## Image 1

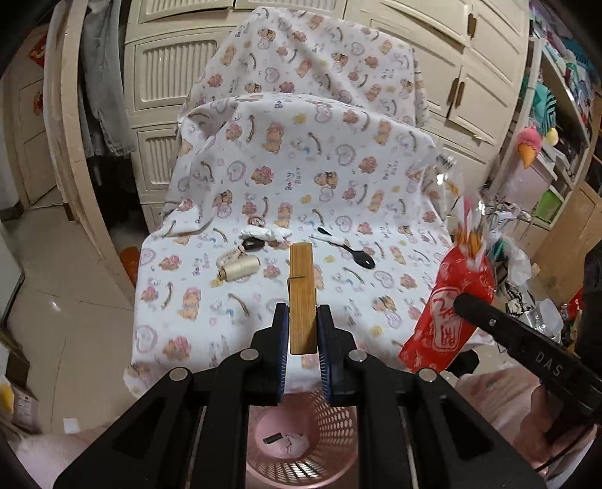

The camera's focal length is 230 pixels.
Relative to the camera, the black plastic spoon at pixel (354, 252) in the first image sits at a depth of 36.4 cm.
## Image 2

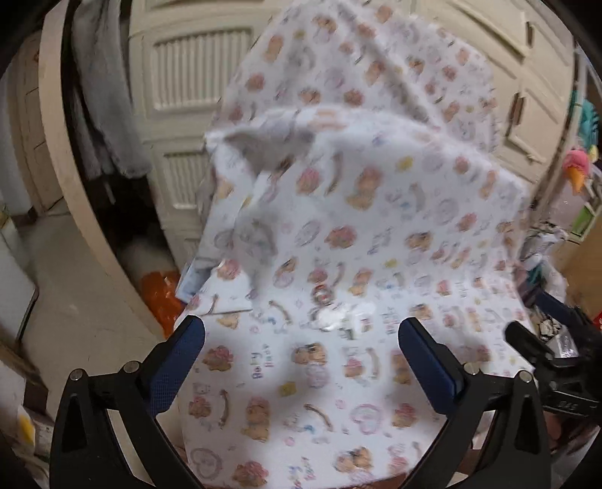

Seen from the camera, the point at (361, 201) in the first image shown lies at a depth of 39.1 cm.
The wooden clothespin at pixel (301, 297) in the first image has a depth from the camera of 12.1 cm.
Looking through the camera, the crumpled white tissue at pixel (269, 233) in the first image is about 33.8 cm away.
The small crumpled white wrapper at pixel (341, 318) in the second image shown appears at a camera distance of 25.6 cm.
